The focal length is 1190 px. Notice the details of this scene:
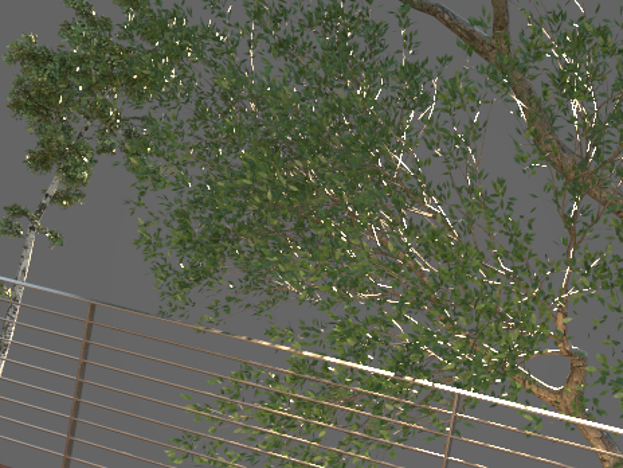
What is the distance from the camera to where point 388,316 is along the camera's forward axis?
24.4 ft

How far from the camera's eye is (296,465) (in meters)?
8.46

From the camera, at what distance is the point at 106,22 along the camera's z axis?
952 inches

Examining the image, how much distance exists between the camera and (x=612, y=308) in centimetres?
724

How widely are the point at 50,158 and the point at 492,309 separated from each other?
1918cm

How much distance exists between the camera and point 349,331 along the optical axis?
24.5ft

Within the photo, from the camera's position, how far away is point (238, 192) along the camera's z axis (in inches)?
394

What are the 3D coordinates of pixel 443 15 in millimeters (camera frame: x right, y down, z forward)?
(1338, -2196, 11937)

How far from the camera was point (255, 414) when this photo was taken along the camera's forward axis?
889 cm

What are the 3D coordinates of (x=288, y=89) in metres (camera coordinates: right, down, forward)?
(-0.14, -0.92, 7.66)

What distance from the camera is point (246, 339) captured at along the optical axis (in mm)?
4745

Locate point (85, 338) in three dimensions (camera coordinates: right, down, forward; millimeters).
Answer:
(-933, 436, 5096)

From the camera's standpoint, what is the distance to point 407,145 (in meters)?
8.29
